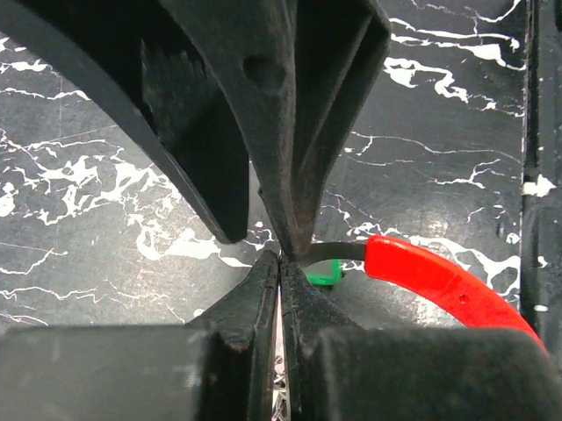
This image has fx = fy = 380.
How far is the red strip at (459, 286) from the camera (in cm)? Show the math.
True span ≈ 1.8 cm
Edges: (446, 312), (467, 272)
Span in pixels = √((467 - 446)² + (312 - 272)²) = 45 px
Depth = focal length × true span / span in pixels = 380 × 1.8 / 45 = 15.2 cm
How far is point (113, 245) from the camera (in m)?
0.228
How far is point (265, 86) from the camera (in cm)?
7.3
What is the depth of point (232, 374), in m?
0.046
